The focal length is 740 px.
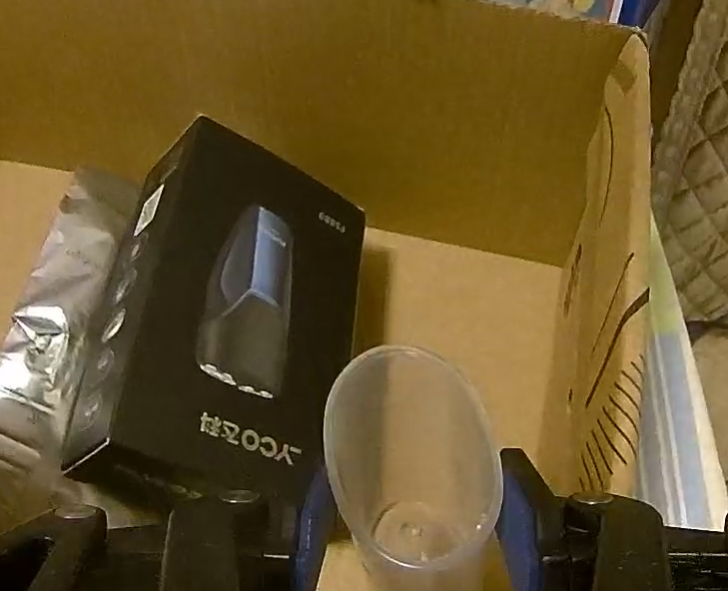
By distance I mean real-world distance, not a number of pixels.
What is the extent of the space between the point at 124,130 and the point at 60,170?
6.3cm

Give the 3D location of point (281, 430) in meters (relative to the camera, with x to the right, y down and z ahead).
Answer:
(-0.026, 0.042, 0.229)

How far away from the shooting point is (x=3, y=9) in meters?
0.275

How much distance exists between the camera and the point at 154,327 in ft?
0.718

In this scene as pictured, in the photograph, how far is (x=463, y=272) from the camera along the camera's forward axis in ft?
1.058

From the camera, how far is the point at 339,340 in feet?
0.859

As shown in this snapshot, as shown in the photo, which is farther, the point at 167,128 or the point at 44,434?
the point at 167,128

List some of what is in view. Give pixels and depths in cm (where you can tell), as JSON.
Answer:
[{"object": "cup", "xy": [409, 476]}, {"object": "black carton", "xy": [235, 296], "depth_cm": 23.8}]

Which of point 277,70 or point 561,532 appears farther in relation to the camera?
point 277,70

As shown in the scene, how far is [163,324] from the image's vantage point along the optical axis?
0.723 ft

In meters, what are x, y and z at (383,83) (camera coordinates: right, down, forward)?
(0.007, -0.077, 0.263)

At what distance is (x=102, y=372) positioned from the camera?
22.0cm

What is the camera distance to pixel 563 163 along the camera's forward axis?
0.892 ft

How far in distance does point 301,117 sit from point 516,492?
0.204m

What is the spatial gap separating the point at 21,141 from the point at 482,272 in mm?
237

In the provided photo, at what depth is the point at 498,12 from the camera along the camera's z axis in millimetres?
228

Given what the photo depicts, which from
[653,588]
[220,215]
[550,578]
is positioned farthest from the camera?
[220,215]

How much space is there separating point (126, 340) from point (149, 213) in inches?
2.21
